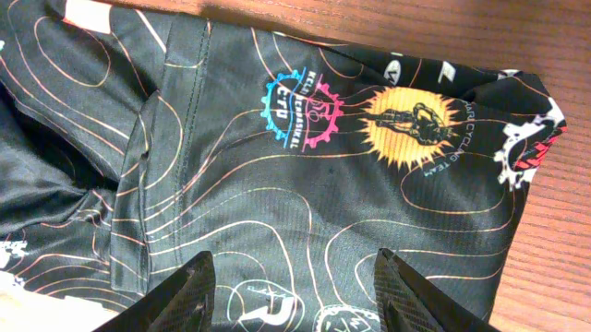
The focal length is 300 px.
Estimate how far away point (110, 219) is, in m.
0.182
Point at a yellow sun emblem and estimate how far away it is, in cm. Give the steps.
Location: (407, 116)
Edges: (364, 121), (452, 136)
Apparent size = sqrt((452 - 364)**2 + (136 - 121)**2) = 89 px
Actual size ~ 3.5 cm
Depth = focal length * actual size / apparent size = 300 * 3.5 / 89 = 11.8 cm
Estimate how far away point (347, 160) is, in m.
0.133
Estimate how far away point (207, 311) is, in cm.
8.6
